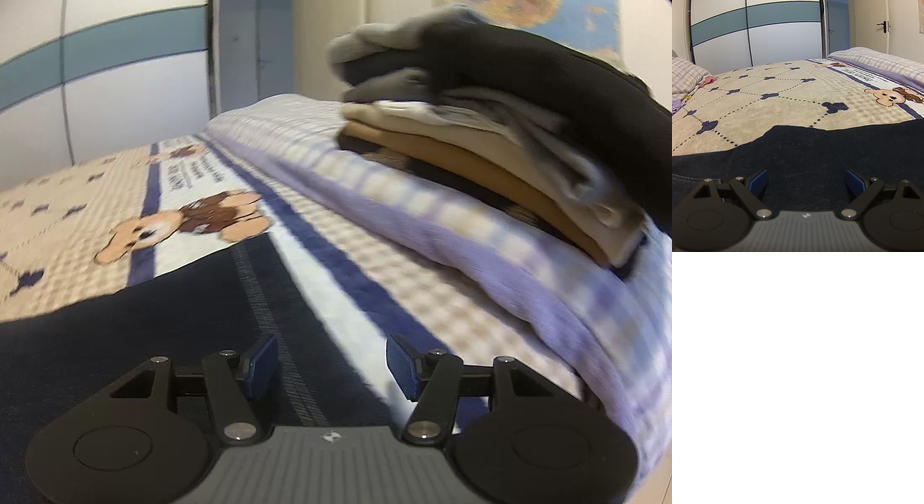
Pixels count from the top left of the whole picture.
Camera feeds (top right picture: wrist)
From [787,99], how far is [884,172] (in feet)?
0.995

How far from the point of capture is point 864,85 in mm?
460

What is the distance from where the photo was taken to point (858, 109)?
303mm

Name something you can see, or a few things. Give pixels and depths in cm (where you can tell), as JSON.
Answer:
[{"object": "checked pillow", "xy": [674, 77]}, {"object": "dark blue denim garment", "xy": [827, 155], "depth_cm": 16.4}, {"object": "beige blanket", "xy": [772, 108], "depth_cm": 33.5}]

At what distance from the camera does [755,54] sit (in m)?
1.466

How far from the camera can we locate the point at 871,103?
326 mm

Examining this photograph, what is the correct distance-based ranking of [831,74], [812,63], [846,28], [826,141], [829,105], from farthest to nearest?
[846,28], [812,63], [831,74], [829,105], [826,141]

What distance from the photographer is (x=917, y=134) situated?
0.616 ft

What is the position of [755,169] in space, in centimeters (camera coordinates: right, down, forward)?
(-4.7, 4.7, 14.9)

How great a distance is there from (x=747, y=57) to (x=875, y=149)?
5.545 feet

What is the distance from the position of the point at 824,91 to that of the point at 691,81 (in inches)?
31.33

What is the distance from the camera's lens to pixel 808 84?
50.1cm

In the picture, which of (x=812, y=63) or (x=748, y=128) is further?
(x=812, y=63)

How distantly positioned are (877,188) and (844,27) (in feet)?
12.718

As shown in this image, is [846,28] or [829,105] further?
[846,28]

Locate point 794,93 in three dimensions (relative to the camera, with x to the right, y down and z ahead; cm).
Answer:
(-1.2, -9.4, 41.8)

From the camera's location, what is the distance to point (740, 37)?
1334mm

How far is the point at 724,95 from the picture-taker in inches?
20.00
